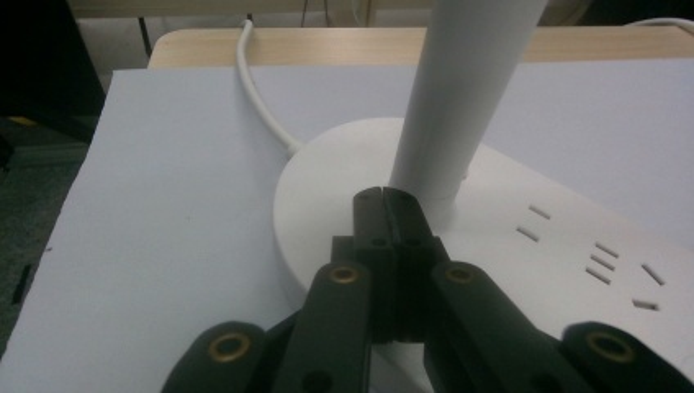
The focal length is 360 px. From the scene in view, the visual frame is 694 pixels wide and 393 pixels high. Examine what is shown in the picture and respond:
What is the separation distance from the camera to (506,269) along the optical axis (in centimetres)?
11.3

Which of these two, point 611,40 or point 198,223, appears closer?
point 198,223

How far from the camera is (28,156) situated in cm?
107.8

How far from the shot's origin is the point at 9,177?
3.361 ft

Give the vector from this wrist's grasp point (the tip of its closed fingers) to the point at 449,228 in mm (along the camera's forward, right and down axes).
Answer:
(8, 25, 3)

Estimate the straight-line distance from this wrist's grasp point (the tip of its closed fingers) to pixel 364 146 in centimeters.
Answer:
4.4

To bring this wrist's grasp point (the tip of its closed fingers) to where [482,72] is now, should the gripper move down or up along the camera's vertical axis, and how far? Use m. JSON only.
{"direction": "up", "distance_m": 0.035}

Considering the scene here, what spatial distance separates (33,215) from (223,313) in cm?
115.5

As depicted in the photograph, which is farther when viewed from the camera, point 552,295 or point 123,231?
point 123,231

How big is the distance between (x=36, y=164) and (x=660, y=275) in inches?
55.59

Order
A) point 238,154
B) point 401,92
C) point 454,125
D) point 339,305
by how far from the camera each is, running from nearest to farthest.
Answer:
point 339,305, point 454,125, point 238,154, point 401,92

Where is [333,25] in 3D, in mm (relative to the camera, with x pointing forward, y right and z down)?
(1260, -51, -610)

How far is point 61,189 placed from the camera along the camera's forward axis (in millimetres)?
1017

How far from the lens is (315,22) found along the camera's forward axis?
1.282 metres

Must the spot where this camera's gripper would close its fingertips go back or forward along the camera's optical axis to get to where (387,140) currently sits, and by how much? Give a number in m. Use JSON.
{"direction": "forward", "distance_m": 0.037}

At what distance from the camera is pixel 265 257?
0.146 meters

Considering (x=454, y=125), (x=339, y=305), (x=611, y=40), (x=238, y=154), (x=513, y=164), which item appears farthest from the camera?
(x=611, y=40)

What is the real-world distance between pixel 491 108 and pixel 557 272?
62 mm

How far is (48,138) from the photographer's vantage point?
1.131m

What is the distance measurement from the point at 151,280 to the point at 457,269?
11.9 cm

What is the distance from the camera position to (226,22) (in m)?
1.505

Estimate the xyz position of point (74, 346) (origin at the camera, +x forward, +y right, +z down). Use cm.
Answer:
(12.0, -9.3, 5.1)

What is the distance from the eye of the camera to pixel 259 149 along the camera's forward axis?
18.5 cm

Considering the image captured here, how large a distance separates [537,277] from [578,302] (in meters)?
0.013

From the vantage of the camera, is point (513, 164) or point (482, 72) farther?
point (513, 164)

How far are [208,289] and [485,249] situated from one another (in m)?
0.102

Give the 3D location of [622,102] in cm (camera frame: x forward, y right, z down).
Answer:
(24.1, 18.8, -6.5)
